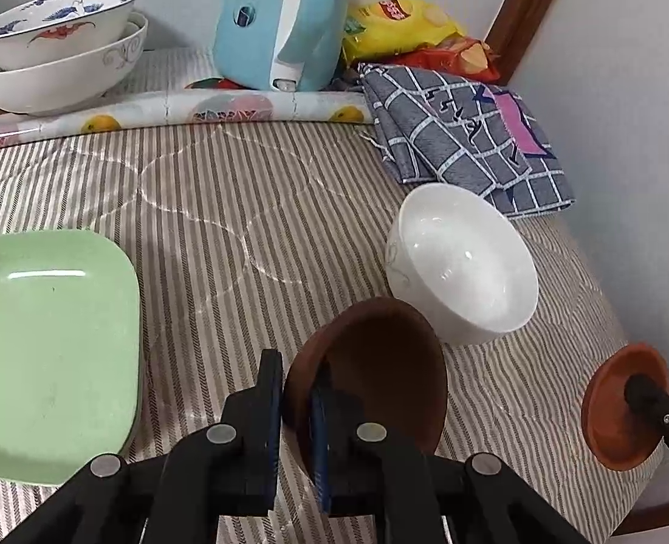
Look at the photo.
Length of the straight line joining pixel (222, 326) and pixel (79, 148)?
Options: 0.925 metres | 0.446 metres | 0.104 metres | 0.215 metres
Answer:
0.215 metres
Which is the closer of the two, pixel (439, 132) or pixel (481, 146)?
Options: pixel (481, 146) | pixel (439, 132)
Answer:
pixel (439, 132)
Calculate the distance from pixel (382, 81) to pixel (439, 132).
Options: 0.042 metres | 0.080 metres
Answer:
0.080 metres
Camera distance of pixel (336, 540)?
Options: 0.023 metres | 0.089 metres | 0.173 metres | 0.045 metres
Answer:
0.173 metres
Looking at this photo, what's the depth of pixel (382, 81)?
Options: 0.336 metres | 0.686 metres
Answer:
0.336 metres
